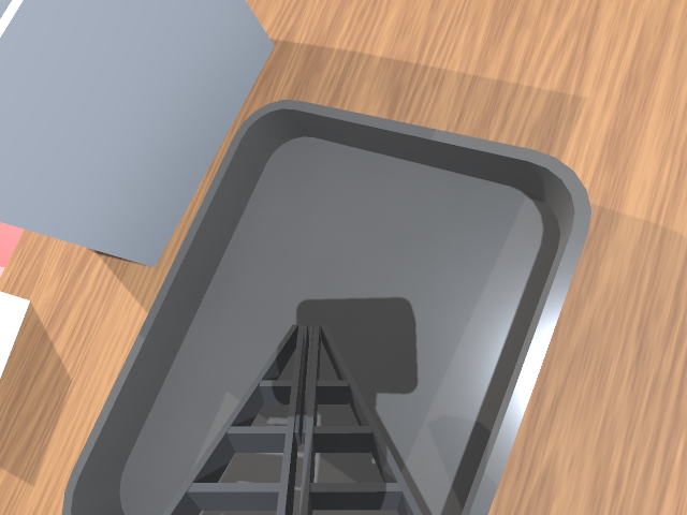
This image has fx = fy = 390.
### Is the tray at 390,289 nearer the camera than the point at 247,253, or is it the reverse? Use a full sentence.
Looking at the tray at 390,289 and the point at 247,253, what sits nearer the lens is the tray at 390,289.

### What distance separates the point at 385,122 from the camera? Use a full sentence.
The camera is separated from the point at 385,122 by 5.0 inches.

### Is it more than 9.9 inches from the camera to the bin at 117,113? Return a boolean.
False

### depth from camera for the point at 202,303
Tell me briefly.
The point at 202,303 is at a depth of 6.1 inches.

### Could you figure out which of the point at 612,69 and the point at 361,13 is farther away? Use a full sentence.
Of the two, the point at 612,69 and the point at 361,13, the farther is the point at 361,13.

